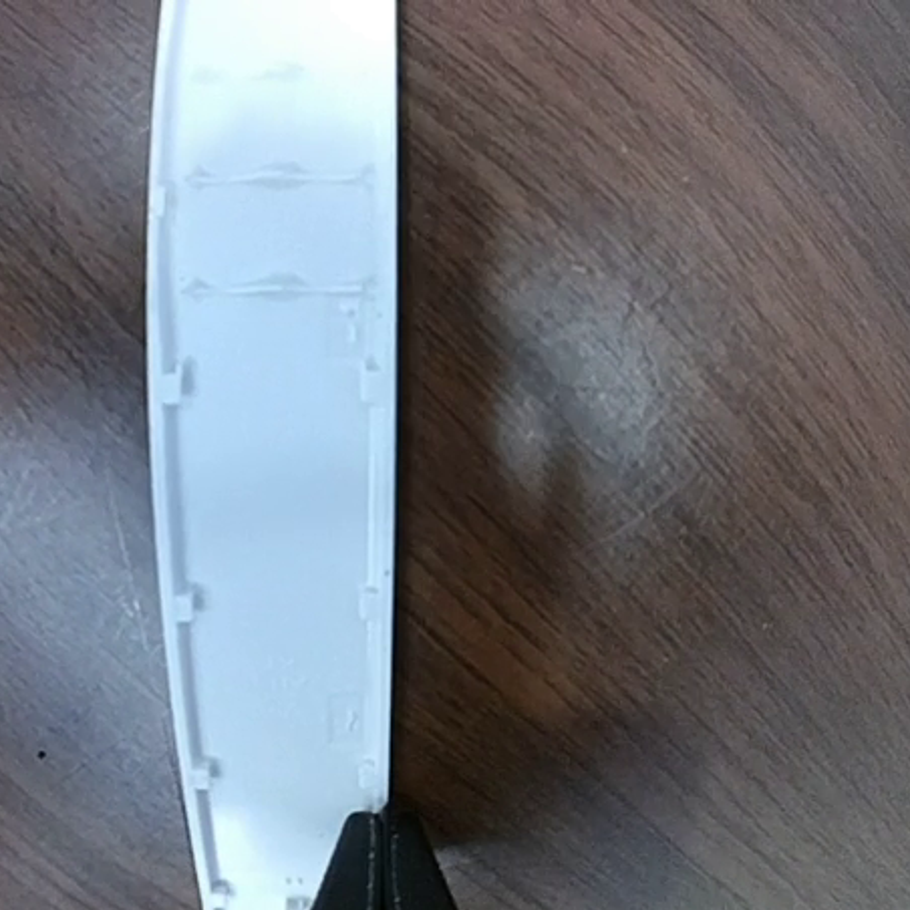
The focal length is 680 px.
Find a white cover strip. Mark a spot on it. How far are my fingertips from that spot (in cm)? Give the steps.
Where the fingertips would meet: at (379, 844), depth ≈ 9.2 cm
White cover strip: at (274, 99), depth ≈ 7.5 cm
Forward = object depth - fingertip depth = 7.5 - 9.2 = -1.7 cm
Right of the fingertips ≈ -1.3 cm
Down from the fingertips ≈ -10.1 cm
Straight-line distance = √(forward² + right² + down²) = √((-1.7)² + (-1.3)² + (-10.1)²) = 10.3 cm
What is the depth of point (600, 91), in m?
0.072
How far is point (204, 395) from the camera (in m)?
0.082
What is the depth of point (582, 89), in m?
0.072
